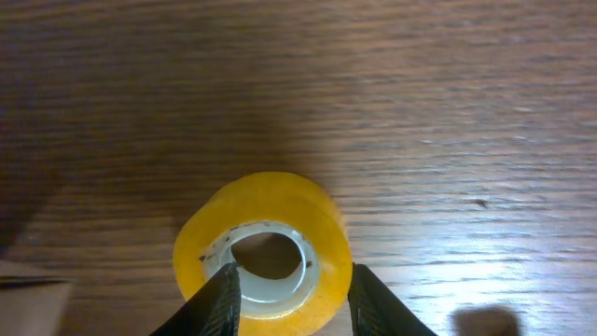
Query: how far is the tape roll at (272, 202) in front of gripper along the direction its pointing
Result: 0.5 cm
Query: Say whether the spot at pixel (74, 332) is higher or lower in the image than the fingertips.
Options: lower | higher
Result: lower
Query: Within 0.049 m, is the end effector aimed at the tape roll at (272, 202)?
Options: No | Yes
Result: Yes
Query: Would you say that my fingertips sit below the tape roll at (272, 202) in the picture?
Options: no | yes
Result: yes
